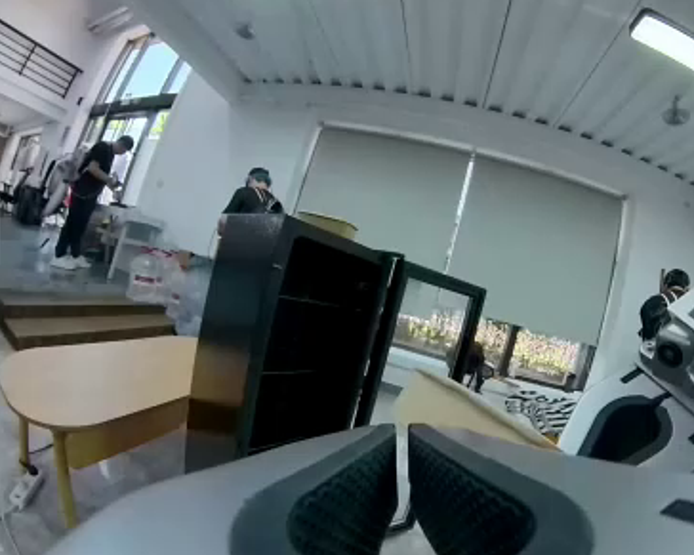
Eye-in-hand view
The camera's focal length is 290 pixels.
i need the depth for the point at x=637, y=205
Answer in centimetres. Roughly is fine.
170 centimetres.
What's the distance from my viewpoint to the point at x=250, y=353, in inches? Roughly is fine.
20 inches.
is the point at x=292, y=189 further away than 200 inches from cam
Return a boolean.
False
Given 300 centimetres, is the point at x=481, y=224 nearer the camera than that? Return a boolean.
True
